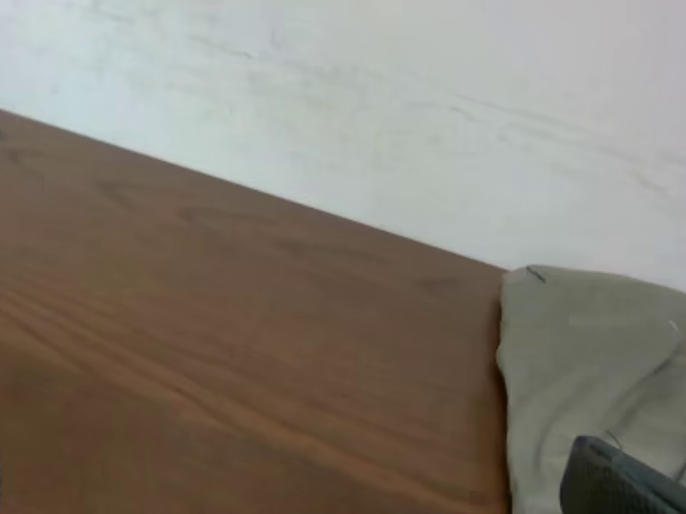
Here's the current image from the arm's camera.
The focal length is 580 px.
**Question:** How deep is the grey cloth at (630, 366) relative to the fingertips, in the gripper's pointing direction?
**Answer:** 26.3 centimetres

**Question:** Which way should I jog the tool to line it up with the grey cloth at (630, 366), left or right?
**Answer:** right

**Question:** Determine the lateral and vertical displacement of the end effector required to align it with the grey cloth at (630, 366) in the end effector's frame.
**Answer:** 24.2 centimetres to the right; 15.5 centimetres down

